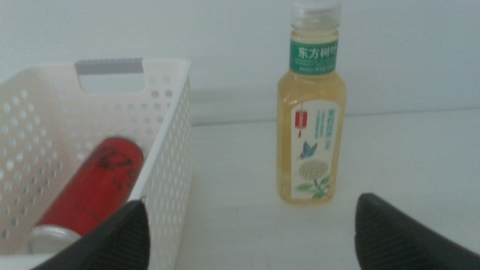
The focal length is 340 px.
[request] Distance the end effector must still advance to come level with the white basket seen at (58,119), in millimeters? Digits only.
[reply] 276
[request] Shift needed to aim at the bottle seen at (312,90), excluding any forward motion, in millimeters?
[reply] right: 58; up: 4
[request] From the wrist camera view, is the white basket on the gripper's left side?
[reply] yes
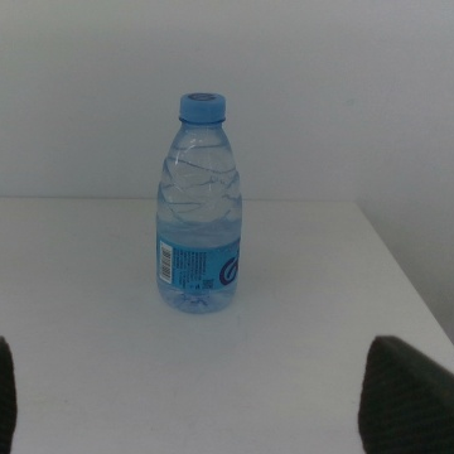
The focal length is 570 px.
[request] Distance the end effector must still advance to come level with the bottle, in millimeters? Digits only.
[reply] 287
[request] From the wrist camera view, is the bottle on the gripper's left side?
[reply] no
